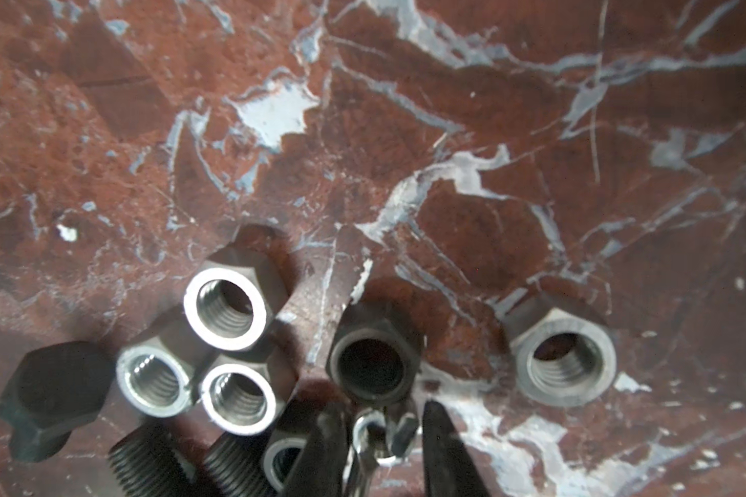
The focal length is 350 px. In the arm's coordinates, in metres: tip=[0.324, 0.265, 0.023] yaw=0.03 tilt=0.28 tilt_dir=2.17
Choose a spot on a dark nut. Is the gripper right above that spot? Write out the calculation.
Dark nut: at (375, 362)
Spot straight below the gripper: (377, 413)
Gap right in the picture ≈ -0.003 m
Gap up in the picture ≈ 0.009 m
Picture right, in the arm's axes = (cos(yaw), sin(yaw)) = (cos(0.03), sin(0.03)) = (1.000, 0.030)
Picture up, in the arm's axes = (-sin(yaw), cos(yaw)) = (-0.030, 1.000)
Move = gap right * picture right + gap up * picture up = -0.003 * (1.000, 0.030) + 0.009 * (-0.030, 1.000) = (-0.003, 0.009) m
Goal = tip + move = (0.324, 0.265) + (-0.003, 0.009) = (0.321, 0.274) m
Length of the move = sqrt((-0.003)^2 + 0.009^2) = 0.009 m
Lined up (within 0.02 m)? 0.009 < 0.02, so yes
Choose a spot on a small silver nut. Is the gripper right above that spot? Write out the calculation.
Small silver nut: at (380, 434)
Spot straight below the gripper: (377, 413)
Gap right in the picture ≈ 0.000 m
Gap up in the picture ≈ -0.009 m
Picture right, in the arm's axes = (cos(yaw), sin(yaw)) = (cos(0.03), sin(0.03)) = (1.000, 0.030)
Picture up, in the arm's axes = (-sin(yaw), cos(yaw)) = (-0.030, 1.000)
Move = gap right * picture right + gap up * picture up = 0.000 * (1.000, 0.030) + (-0.009) * (-0.030, 1.000) = (0.000, -0.009) m
Goal = tip + move = (0.324, 0.265) + (0.000, -0.009) = (0.324, 0.256) m
Length of the move = sqrt(0.000^2 + (-0.009)^2) = 0.009 m
Lined up (within 0.02 m)? 0.009 < 0.02, so yes
